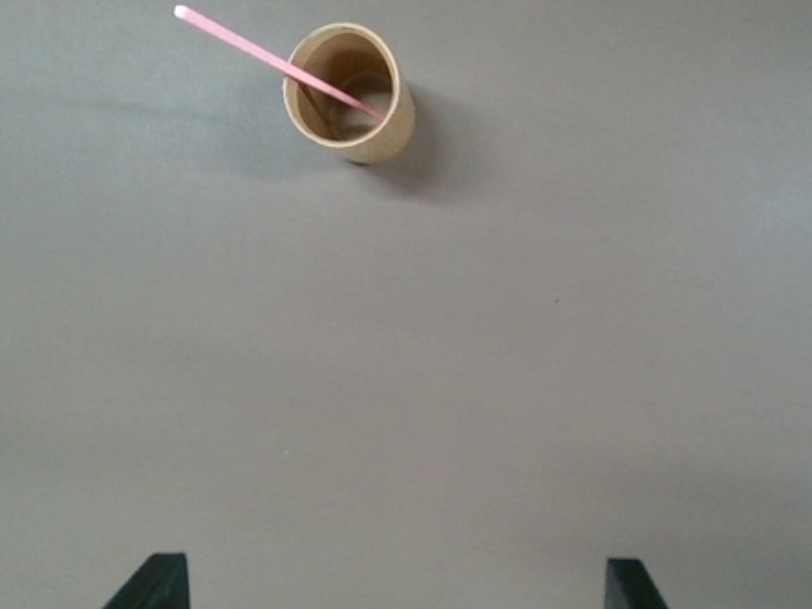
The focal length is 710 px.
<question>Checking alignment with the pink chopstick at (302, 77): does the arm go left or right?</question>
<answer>left</answer>
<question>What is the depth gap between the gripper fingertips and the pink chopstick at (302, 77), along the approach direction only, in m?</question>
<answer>approx. 0.338m</answer>
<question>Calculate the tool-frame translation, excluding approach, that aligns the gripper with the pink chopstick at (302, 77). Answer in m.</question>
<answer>0.086m left and 0.184m up</answer>
